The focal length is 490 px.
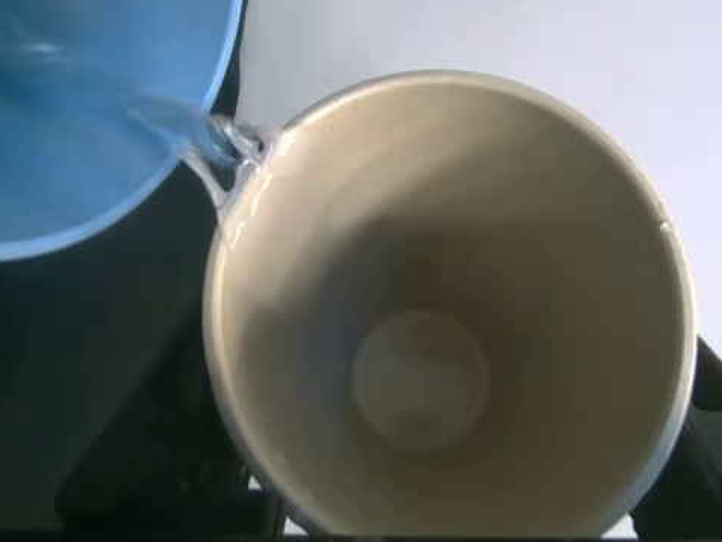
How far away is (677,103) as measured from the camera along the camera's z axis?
0.316 meters

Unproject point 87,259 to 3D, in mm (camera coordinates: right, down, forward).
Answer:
(-130, -5, 241)

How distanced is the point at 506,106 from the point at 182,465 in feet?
0.252

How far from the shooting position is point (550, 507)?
80 mm

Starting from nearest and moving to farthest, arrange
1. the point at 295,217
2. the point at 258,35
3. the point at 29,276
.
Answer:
the point at 295,217
the point at 29,276
the point at 258,35

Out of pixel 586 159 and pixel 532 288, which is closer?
pixel 586 159

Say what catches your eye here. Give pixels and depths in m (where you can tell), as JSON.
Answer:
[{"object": "pale blue cup", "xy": [46, 103]}, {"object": "cream-beige cup", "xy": [545, 271], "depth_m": 0.108}]

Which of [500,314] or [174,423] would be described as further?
[500,314]

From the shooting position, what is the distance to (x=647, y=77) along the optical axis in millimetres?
315

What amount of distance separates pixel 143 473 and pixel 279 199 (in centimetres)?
4.6

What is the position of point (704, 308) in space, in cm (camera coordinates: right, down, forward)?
(22.7, 2.4, 30.9)

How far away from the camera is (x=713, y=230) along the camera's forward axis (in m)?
0.312

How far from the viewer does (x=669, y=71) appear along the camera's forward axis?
0.317m

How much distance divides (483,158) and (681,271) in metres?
0.041

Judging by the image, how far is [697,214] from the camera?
1.014ft

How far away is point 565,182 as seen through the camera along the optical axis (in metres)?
0.090

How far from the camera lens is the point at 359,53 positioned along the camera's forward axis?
289mm

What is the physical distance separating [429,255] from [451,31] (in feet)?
0.748
